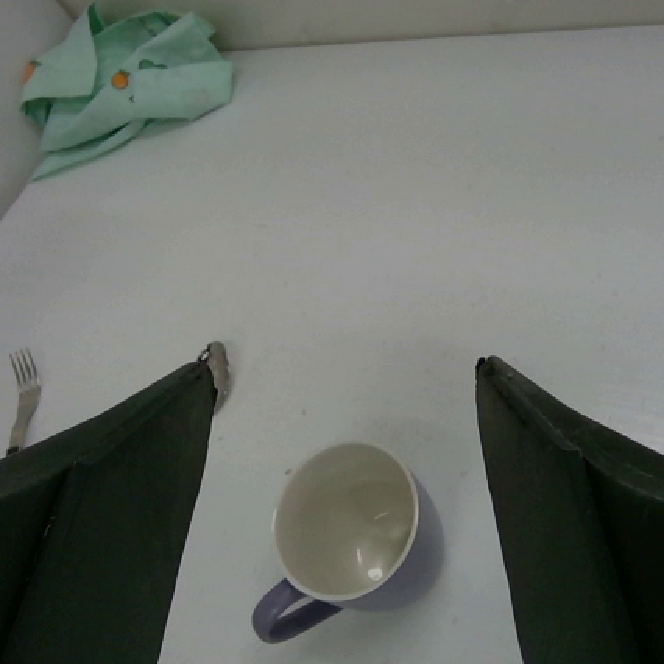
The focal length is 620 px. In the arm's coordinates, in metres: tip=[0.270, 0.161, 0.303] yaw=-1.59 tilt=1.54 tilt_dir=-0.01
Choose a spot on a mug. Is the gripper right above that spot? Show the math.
Mug: at (349, 532)
Going straight down, the gripper lands at: (518, 606)
Gap right in the image ≈ -0.088 m
Gap up in the image ≈ 0.039 m
Image right, in the arm's axes = (cos(yaw), sin(yaw)) = (cos(-1.59), sin(-1.59)) = (-0.019, -1.000)
Image up, in the arm's axes = (-sin(yaw), cos(yaw)) = (1.000, -0.019)
Move = gap right × image right + gap up × image up = -0.088 × (-0.019, -1.000) + 0.039 × (1.000, -0.019) = (0.041, 0.087) m
New position = tip + move = (0.270, 0.161) + (0.041, 0.087) = (0.311, 0.248) m
Distance to move = √(0.041² + 0.087²) = 0.096 m
Lined up (within 0.02 m)? 0.096 ≥ 0.02, so no
